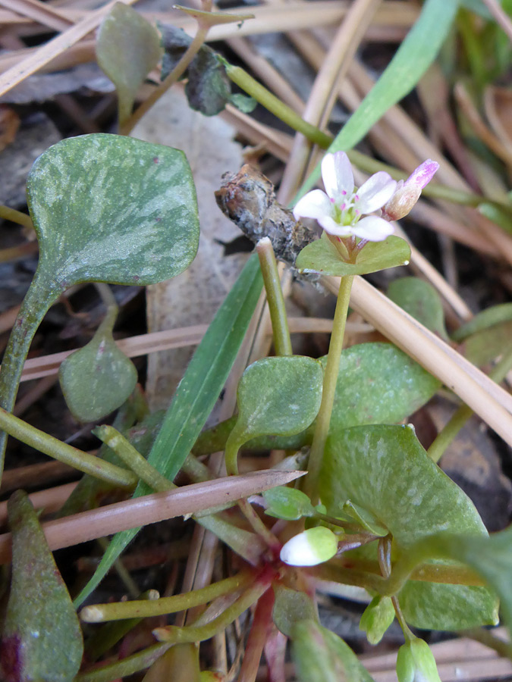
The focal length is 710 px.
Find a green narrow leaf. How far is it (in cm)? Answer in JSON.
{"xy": [193, 395], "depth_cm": 4.1}
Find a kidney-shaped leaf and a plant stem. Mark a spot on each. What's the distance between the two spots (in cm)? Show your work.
Kidney-shaped leaf: at (406, 513), depth ~ 3.6 cm
Plant stem: at (328, 389), depth ~ 3.8 cm
Difference across the image ~ 0.7 cm
Depth difference = 3.8 - 3.6 = 0.2 cm
Total distance = sqrt(difference across the image**2 + depth difference**2) = sqrt(0.7**2 + 0.2**2) = 0.7 cm
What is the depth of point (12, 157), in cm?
5.2
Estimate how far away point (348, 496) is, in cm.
3.9
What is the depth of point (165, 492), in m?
0.037
